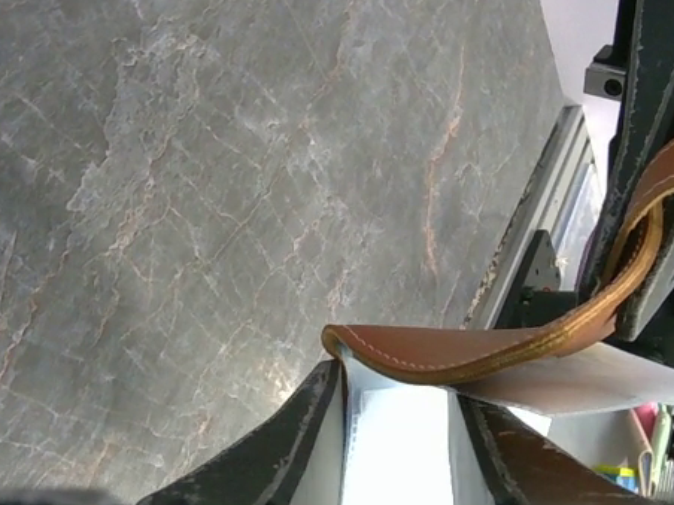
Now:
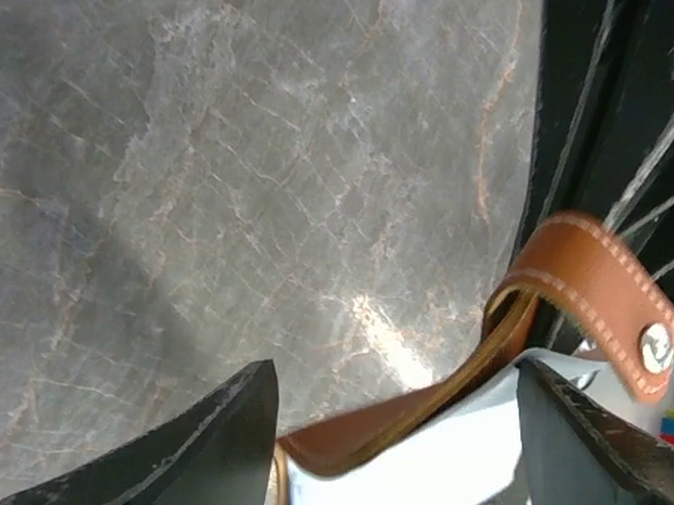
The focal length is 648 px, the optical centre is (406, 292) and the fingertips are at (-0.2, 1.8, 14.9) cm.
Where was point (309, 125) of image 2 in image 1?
[270, 165]
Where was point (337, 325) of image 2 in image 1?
[295, 376]
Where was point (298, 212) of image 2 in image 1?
[258, 254]
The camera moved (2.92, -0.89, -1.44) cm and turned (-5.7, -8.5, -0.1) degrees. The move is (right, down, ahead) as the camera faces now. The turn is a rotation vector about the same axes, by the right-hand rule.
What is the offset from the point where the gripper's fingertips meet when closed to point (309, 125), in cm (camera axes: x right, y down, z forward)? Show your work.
Match in image 1: (270, 165)
Lens distortion: small
Corrected for the turn = (270, 165) rotated by (5.7, 8.5, 0.1) degrees = (366, 100)
Disparity in x = 366 - 309 = 57 px
Pixels from centre = 366 - 406 = -40 px
Depth = (focal length * move right - pixels from centre * move ahead) / disparity = (648 * 2.92 - (-40) * (-1.44)) / 57 = (1892.16 - 57.6) / 57 = 1834.56 / 57 = 32.2 cm
Right of the camera = (x - centre x) * depth / focal length = (309 - 406) * 32.2 / 648 = -4.8 cm
Down from the camera = (y - centre y) * depth / focal length = (125 - 292) * 32.2 / 648 = -8.3 cm
Offset = (right, down, depth) - fingertips = (-4.8, -8.3, 32.2) - (-0.2, 1.8, 14.9) = (-4.6, -10.1, 17.3) cm
Would closing now pinch that exact spot? no
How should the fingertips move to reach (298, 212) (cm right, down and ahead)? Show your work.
Match in image 1: (258, 254)
Lens distortion: small
Corrected for the turn = (258, 254) rotated by (5.7, 8.5, 0.1) degrees = (356, 190)
Disparity in x = 356 - 298 = 58 px
Pixels from centre = 356 - 406 = -50 px
Depth = (focal length * move right - pixels from centre * move ahead) / disparity = (648 * 2.92 - (-50) * (-1.44)) / 58 = (1892.16 - 72) / 58 = 1820.16 / 58 = 31.4 cm
Right of the camera = (x - centre x) * depth / focal length = (298 - 406) * 31.4 / 648 = -5.2 cm
Down from the camera = (y - centre y) * depth / focal length = (212 - 292) * 31.4 / 648 = -3.9 cm
Offset = (right, down, depth) - fingertips = (-5.2, -3.9, 31.4) - (-0.2, 1.8, 14.9) = (-5.0, -5.7, 16.5) cm
Would closing now pinch that exact spot? no
